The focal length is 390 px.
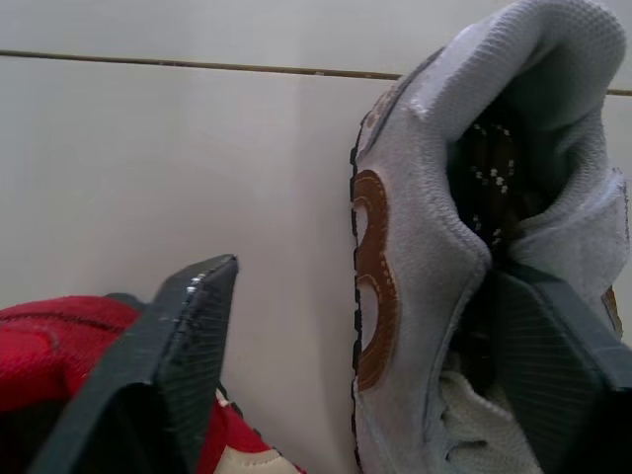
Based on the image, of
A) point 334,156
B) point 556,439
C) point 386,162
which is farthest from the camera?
point 334,156

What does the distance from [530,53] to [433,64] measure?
0.019 m

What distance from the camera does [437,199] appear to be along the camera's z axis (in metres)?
0.078

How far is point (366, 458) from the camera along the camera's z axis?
107 mm

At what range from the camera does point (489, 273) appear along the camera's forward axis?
0.294 feet

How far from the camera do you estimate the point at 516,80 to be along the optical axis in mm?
86

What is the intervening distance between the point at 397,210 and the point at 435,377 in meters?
0.037

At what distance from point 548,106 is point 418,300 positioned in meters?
0.052

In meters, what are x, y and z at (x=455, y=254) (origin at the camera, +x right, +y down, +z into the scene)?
(0.027, 0.003, 0.076)

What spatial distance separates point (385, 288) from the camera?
92 mm

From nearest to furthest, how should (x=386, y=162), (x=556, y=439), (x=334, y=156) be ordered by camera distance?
1. (x=556, y=439)
2. (x=386, y=162)
3. (x=334, y=156)

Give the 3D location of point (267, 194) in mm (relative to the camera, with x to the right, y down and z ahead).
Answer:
(-19, -16, 147)

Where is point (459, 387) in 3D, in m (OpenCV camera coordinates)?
(0.032, 0.034, 0.087)

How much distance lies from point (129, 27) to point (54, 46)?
0.098 ft

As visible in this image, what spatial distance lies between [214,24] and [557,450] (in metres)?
0.169

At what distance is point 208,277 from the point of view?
0.082m

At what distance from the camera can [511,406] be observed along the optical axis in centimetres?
8.3

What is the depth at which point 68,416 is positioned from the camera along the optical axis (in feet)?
0.179

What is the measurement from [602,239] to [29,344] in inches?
4.88

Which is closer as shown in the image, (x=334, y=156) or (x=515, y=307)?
(x=515, y=307)

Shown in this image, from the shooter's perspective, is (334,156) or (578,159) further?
(334,156)

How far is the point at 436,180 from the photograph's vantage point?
7.9 cm
